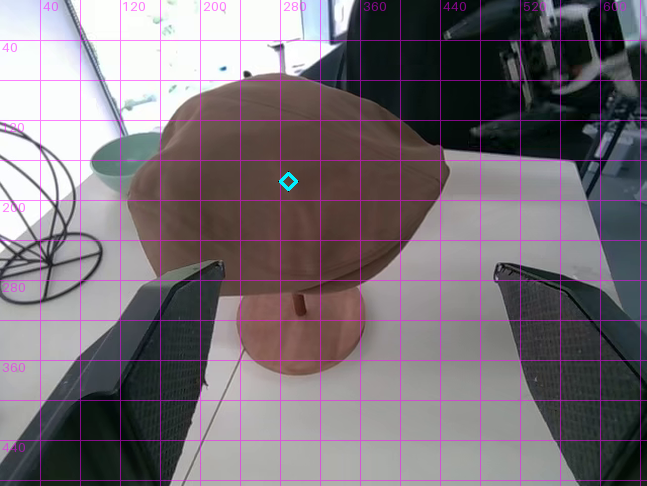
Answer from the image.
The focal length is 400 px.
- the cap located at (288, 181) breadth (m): 0.172
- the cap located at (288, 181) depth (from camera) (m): 0.243
